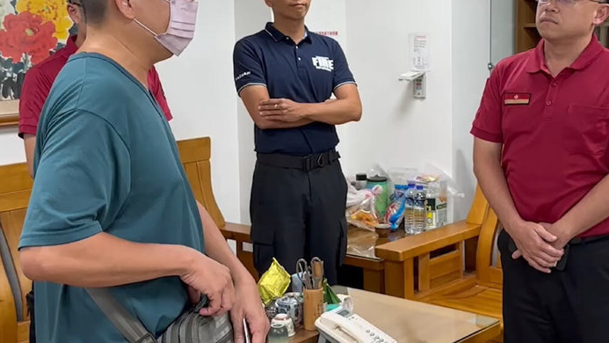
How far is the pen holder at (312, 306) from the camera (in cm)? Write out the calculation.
Opposite edges: (313, 288), (313, 330)
Actual span across the view ≈ 11.4 cm
Apparent span = 330 - 288 = 42 px
Focal length ≈ 750 px
Depth = focal length × actual span / apparent span = 750 × 11.4 / 42 = 203.6 cm
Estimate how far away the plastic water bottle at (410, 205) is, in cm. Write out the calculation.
Opposite edges: (410, 182), (410, 234)
Actual span across the view ≈ 24.2 cm
Apparent span = 234 - 182 = 52 px
Depth = focal length × actual span / apparent span = 750 × 24.2 / 52 = 349.0 cm
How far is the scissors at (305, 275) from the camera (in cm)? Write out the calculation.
Opposite edges: (302, 258), (305, 289)
Actual span across the view ≈ 8.8 cm
Apparent span = √((305 - 302)² + (289 - 258)²) = 31 px
Depth = focal length × actual span / apparent span = 750 × 8.8 / 31 = 212.9 cm
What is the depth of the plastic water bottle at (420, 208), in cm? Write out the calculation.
Opposite edges: (419, 183), (419, 232)
Actual span across the view ≈ 22.4 cm
Apparent span = 232 - 183 = 49 px
Depth = focal length × actual span / apparent span = 750 × 22.4 / 49 = 342.9 cm
